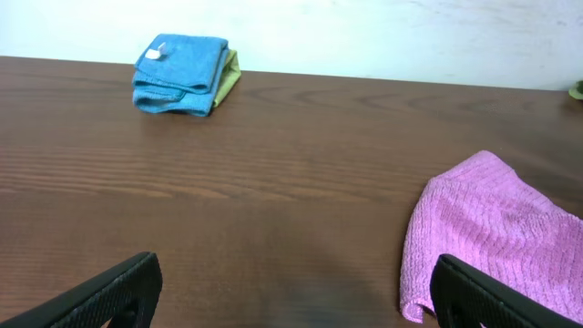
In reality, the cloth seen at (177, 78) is 11.7 centimeters wide.
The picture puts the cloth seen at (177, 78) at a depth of 43.4 centimeters.
